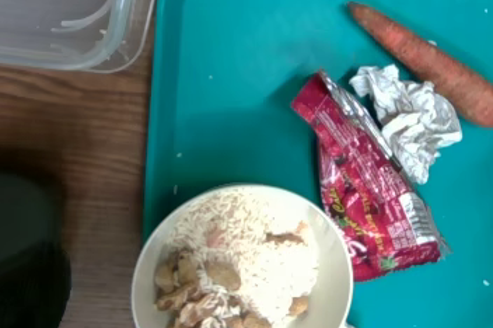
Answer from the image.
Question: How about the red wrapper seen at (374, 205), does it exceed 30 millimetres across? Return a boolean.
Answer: True

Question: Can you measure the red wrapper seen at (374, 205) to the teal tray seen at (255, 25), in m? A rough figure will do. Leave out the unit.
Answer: 0.13

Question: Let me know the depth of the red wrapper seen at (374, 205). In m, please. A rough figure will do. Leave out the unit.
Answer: 0.27

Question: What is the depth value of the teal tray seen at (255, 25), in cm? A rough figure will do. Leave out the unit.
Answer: 28

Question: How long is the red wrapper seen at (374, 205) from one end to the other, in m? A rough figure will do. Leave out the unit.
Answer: 0.13

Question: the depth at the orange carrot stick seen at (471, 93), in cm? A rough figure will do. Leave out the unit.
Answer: 28

